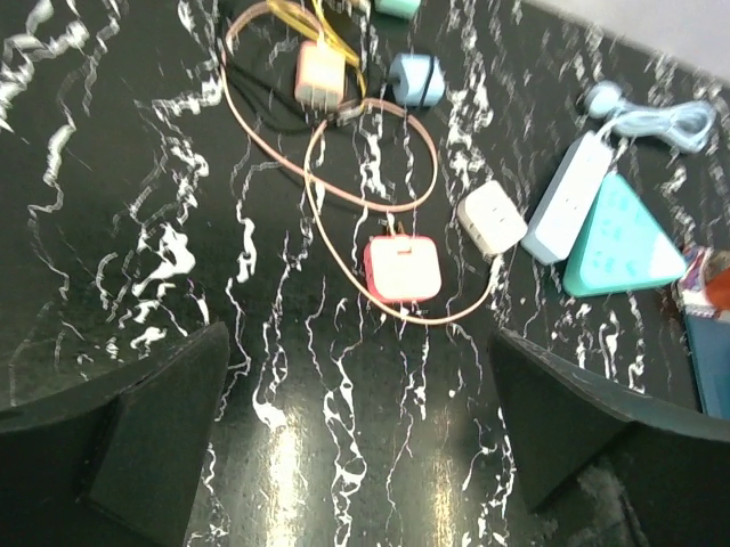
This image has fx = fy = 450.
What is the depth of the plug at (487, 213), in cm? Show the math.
Physical size ≈ 6.6 cm
Edges: (472, 191), (510, 247)
Size in pixels = √((510 − 472)² + (247 − 191)²) = 68 px
Distance = focal length × physical size / size in pixels = 450 × 6.6 / 68 = 43.7 cm
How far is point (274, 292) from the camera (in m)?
0.355
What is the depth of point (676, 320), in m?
0.527
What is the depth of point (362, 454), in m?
0.348
